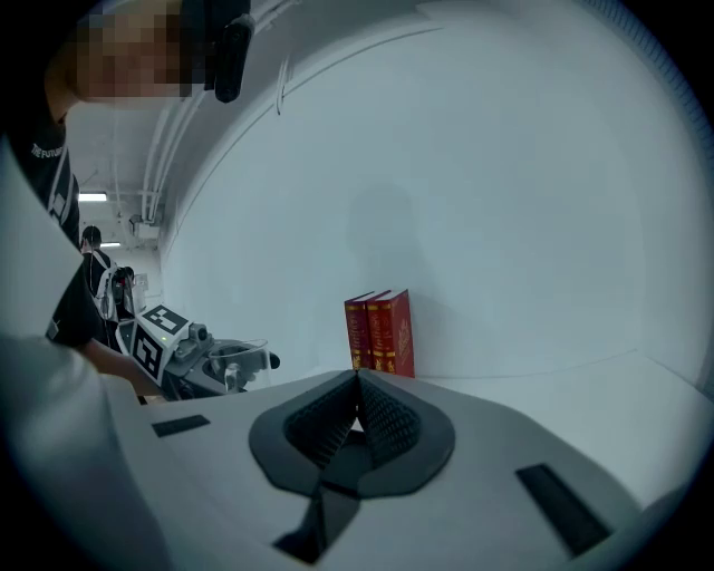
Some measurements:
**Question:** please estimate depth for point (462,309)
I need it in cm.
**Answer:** around 39.4 cm

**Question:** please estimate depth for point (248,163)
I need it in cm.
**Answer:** around 72.9 cm

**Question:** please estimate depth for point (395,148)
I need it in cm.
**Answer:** around 41.7 cm

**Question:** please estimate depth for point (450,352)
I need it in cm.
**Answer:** around 41.5 cm

